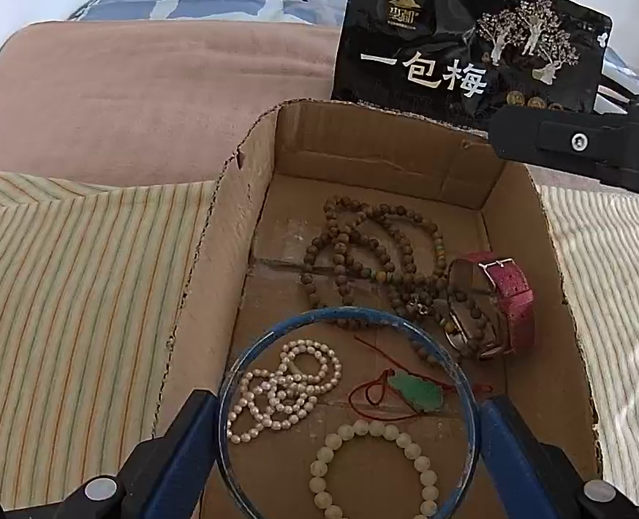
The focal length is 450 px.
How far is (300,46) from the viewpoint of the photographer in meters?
0.45

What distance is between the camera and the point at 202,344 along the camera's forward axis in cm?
19.1

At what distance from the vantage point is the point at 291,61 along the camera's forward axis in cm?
43.0

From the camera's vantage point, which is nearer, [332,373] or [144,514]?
[144,514]

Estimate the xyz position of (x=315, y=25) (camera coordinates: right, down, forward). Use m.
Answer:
(-0.008, -0.279, 0.489)

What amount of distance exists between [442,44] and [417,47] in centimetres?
2.2

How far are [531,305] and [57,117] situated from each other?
394 millimetres

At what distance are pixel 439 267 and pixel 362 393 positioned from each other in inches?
3.82

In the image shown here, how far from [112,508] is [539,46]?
0.42m

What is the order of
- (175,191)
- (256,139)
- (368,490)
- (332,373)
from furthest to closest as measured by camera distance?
1. (175,191)
2. (256,139)
3. (332,373)
4. (368,490)

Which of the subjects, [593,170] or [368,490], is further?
[368,490]

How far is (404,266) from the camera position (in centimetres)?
27.2

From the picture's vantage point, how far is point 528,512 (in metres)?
0.07

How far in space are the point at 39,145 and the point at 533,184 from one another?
371 mm

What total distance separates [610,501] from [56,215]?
1.055 ft

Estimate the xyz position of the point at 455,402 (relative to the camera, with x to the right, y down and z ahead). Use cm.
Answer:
(7.2, 7.6, 22.3)

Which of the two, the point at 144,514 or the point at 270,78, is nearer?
the point at 144,514

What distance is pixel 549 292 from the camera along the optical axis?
216 mm

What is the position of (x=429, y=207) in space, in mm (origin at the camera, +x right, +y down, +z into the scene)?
(78, -38, 313)

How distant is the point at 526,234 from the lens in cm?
24.9

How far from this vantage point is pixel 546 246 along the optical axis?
0.748 feet

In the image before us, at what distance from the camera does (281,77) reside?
16.16 inches

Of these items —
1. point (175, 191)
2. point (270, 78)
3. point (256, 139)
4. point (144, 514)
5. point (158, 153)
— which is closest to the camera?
point (144, 514)
